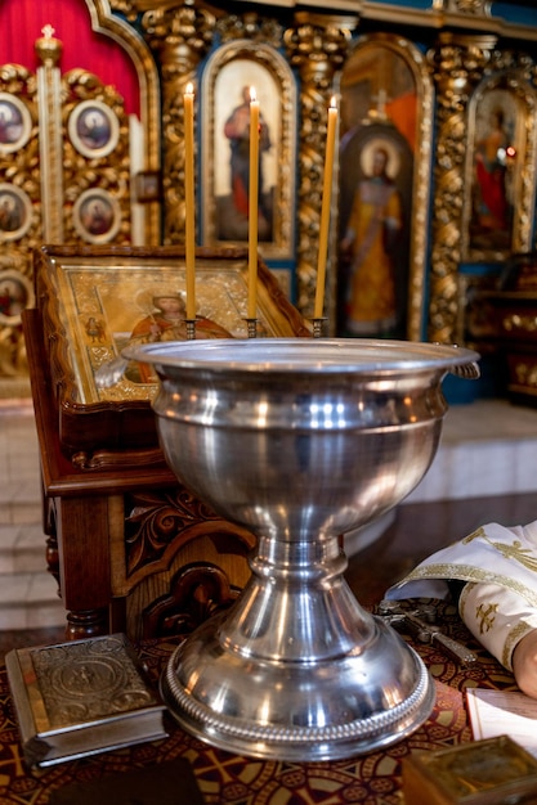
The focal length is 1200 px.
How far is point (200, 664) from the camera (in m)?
1.454
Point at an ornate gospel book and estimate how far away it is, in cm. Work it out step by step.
Pixel: (81, 698)
Edge pixels: (13, 698), (160, 700)
Size in the image = √((160 - 13)² + (700 - 698)²) = 147 px
True size ≈ 17.2 cm
Depth = focal length · true size / size in the image = 1200 · 17.2 / 147 = 140.4 cm
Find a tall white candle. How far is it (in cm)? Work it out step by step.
Pixel: (189, 205)
Edge pixels: (187, 84), (192, 318)
Size in the image = √((192 - 187)² + (318 - 84)²) = 234 px
True size ≈ 30.7 cm
Depth = focal length · true size / size in the image = 1200 · 30.7 / 234 = 157.4 cm
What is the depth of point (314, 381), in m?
1.294
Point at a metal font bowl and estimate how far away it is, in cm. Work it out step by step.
Pixel: (298, 508)
Edge pixels: (298, 759), (301, 342)
Size in the image = √((301 - 298)² + (759 - 342)²) = 417 px
True size ≈ 47.5 cm
Depth = focal length · true size / size in the image = 1200 · 47.5 / 417 = 136.7 cm
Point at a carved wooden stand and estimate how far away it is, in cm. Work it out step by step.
Pixel: (126, 531)
Edge pixels: (23, 315), (193, 626)
Size in the image = √((193 - 23)² + (626 - 315)²) = 354 px
True size ≈ 52.1 cm
Depth = focal length · true size / size in the image = 1200 · 52.1 / 354 = 176.6 cm
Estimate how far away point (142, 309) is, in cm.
204.5
